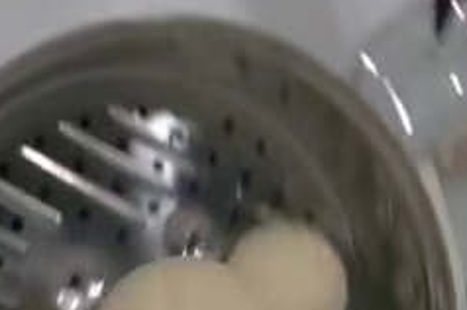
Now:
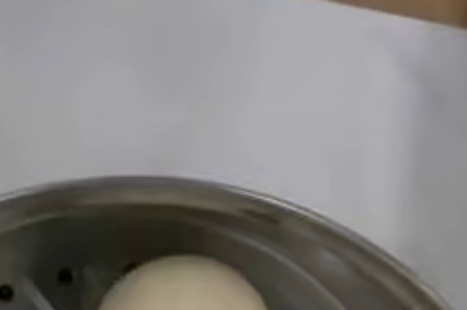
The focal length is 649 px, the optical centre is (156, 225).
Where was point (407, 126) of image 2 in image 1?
out of view
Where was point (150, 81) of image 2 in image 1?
[22, 5]
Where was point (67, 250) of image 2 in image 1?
[32, 123]
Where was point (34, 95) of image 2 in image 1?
out of view
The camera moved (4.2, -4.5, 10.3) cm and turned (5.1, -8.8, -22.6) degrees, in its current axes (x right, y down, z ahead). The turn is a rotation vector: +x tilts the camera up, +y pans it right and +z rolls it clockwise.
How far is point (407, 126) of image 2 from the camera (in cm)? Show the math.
Same point in image 1: out of view, so can't triangulate
Depth by eye ≈ 45.8 cm
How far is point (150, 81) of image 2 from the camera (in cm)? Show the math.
Same point in image 1: (22, 5)
Lens distortion: small
With the camera's turn undone = (22, 5) rotated by (-5.1, 8.8, 22.6) degrees = (203, 54)
Parallax in x = 203 - 150 = 53 px
Pixels from centre = 203 - 156 = 47 px
Depth = (focal length × move right - pixels from centre × move ahead) / parallax = (649 × 4.2 - 47 × 10.3) / 53 = (2725.8 - 484.1) / 53 = 2241.7 / 53 = 42.3 cm
